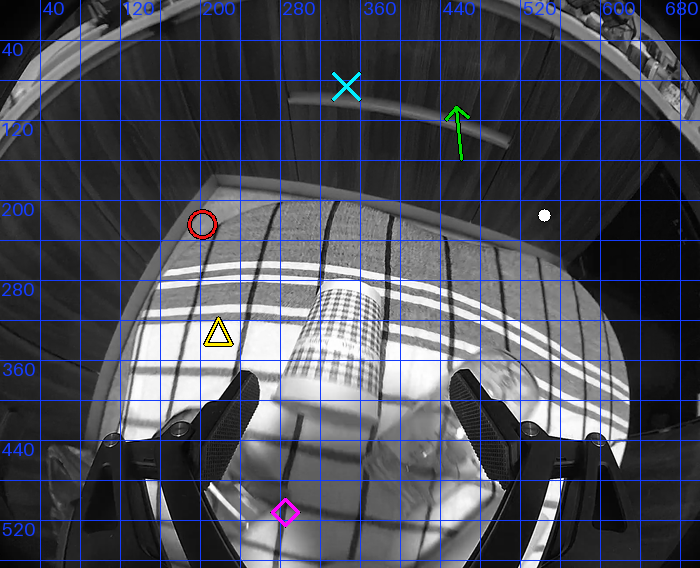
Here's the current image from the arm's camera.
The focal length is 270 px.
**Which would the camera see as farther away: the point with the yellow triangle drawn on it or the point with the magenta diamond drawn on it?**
the point with the yellow triangle drawn on it

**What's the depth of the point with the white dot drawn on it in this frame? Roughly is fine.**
roughly 657 mm

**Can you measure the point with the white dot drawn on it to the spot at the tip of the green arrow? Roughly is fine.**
roughly 435 mm

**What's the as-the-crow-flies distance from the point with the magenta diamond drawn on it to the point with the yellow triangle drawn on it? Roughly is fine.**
roughly 172 mm

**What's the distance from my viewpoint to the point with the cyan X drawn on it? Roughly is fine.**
roughly 516 mm

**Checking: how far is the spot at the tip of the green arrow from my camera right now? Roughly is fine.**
roughly 488 mm

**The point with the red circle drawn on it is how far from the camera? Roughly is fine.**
roughly 895 mm

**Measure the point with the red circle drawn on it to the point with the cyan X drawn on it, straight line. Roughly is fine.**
roughly 717 mm

